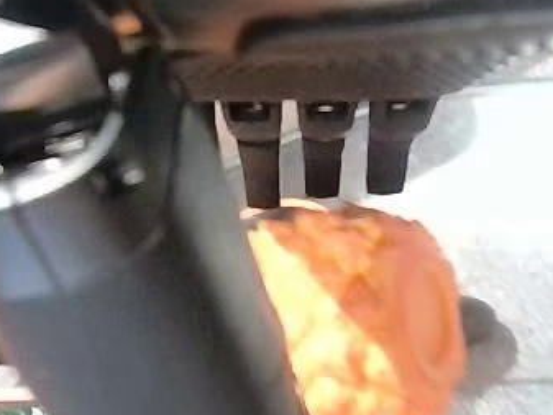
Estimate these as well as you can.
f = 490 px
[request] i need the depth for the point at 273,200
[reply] Looking through the camera, the point at 273,200 is about 143 mm away.
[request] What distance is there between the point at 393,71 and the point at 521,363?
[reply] The point at 393,71 and the point at 521,363 sit about 174 mm from each other.
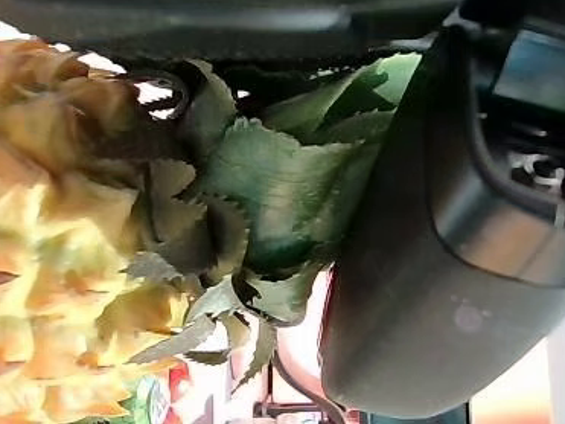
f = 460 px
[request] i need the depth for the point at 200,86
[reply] Looking through the camera, the point at 200,86 is about 84 mm away.
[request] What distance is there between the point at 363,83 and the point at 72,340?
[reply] The point at 363,83 and the point at 72,340 sit about 72 mm from each other.
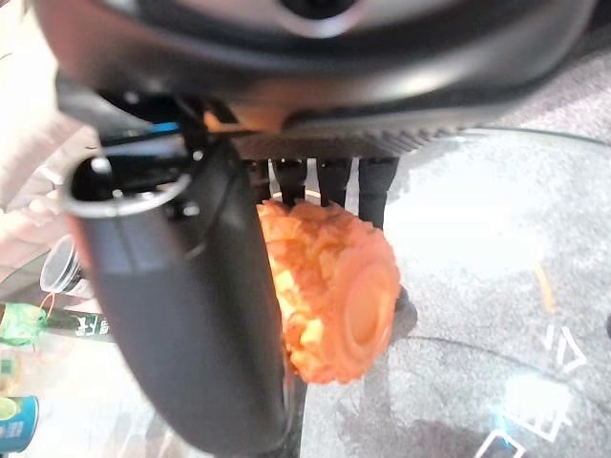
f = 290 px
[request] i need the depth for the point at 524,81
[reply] Looking through the camera, the point at 524,81 is about 47 mm away.
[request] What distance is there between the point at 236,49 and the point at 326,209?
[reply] The point at 236,49 and the point at 326,209 sit about 94 mm from each other.
